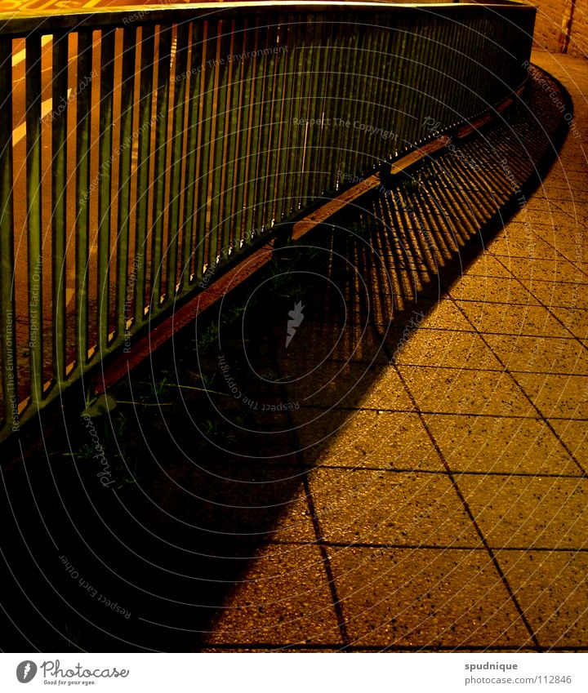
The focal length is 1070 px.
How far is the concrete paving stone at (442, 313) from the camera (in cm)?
650.0
